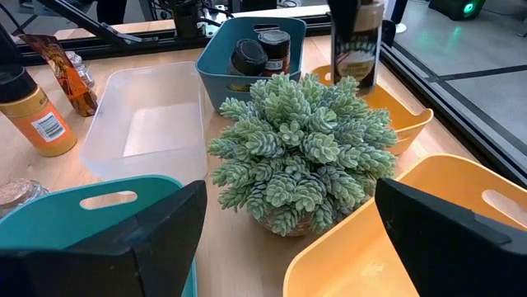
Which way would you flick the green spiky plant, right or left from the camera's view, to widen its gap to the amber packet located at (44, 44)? right
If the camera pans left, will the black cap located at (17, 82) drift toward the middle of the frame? yes
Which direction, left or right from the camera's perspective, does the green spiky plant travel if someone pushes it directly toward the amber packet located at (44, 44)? left
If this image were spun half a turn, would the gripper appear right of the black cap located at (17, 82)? no
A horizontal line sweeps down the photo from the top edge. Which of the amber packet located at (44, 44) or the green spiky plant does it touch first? the amber packet
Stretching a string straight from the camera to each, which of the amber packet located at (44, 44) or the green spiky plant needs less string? the green spiky plant
